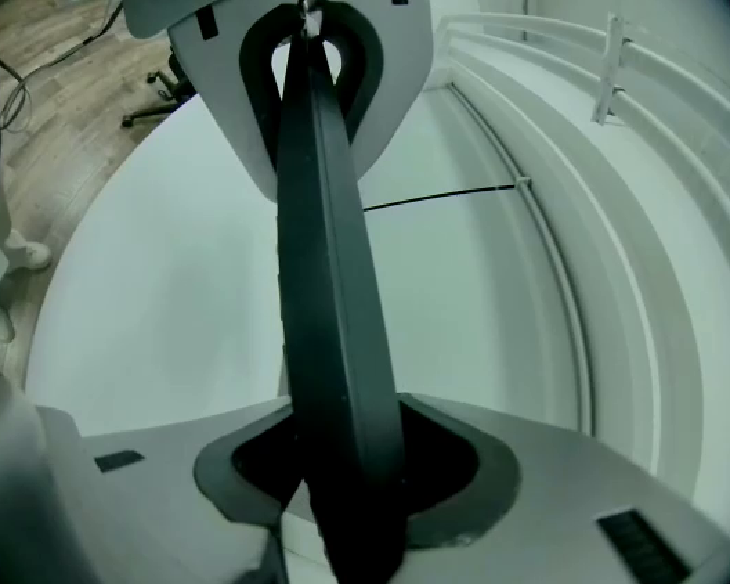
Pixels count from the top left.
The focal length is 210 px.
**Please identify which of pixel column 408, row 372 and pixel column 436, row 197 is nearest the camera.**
pixel column 408, row 372

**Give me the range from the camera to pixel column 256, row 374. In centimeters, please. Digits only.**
49.7

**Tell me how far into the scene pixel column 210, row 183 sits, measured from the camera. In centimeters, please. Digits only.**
39.3

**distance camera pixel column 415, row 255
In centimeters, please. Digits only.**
86.0

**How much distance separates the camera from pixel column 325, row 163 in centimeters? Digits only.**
7.6

